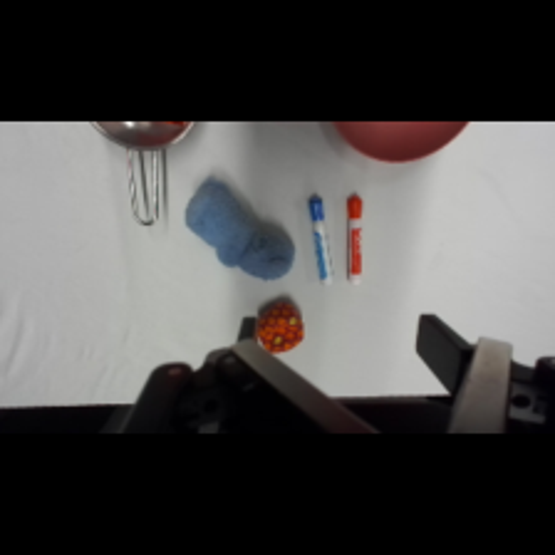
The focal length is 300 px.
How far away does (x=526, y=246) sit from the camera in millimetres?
443

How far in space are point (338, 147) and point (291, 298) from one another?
0.715 ft

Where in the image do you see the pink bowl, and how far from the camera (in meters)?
[400, 137], 0.362 meters

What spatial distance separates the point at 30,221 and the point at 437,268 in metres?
0.57

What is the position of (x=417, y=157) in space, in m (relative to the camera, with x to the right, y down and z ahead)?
(0.155, -0.138, 0.333)

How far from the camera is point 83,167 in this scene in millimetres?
373

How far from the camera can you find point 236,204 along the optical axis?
0.36m

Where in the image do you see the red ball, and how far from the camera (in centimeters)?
(281, 323), 41.7 centimeters

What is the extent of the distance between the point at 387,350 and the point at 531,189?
307 millimetres

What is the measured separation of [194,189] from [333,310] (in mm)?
267

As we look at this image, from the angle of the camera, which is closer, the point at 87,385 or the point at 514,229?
the point at 514,229

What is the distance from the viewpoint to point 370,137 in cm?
35.8

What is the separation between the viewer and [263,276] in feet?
1.26

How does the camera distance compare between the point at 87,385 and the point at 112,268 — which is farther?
the point at 87,385

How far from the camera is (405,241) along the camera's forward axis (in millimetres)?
430

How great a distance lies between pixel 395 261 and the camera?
44.1cm

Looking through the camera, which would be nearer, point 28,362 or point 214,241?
point 214,241

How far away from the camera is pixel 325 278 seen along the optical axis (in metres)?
0.43

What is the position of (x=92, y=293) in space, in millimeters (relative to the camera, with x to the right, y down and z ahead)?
(-270, 18, 435)
